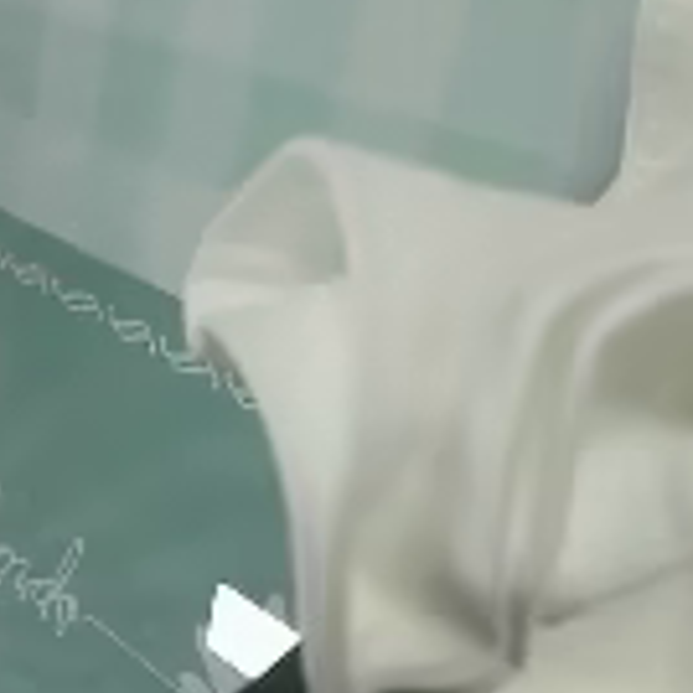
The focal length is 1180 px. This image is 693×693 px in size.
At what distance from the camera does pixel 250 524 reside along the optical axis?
39.6 cm

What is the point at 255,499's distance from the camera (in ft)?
1.29

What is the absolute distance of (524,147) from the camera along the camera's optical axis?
1.041 feet

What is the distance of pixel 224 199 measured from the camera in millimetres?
403

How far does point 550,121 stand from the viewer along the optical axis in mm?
311

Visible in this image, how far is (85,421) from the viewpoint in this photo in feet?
1.53

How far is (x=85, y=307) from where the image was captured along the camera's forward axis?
466 mm

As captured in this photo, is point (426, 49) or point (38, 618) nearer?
point (426, 49)

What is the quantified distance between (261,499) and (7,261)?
7.26 inches

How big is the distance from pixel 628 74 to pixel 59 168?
0.26 m

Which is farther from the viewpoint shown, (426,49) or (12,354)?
(12,354)

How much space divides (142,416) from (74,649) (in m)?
0.11

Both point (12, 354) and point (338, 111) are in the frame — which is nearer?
point (338, 111)

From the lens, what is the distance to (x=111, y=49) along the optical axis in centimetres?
44.9

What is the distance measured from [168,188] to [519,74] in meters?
0.15

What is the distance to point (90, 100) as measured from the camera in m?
0.46

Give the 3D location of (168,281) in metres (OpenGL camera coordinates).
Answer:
(-0.064, 0.023, -0.427)

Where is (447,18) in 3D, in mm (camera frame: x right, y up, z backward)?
(28, 90, -335)

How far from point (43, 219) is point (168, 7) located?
11.0cm

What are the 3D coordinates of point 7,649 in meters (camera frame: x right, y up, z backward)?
(-0.151, -0.134, -0.517)

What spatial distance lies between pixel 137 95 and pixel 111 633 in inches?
8.10
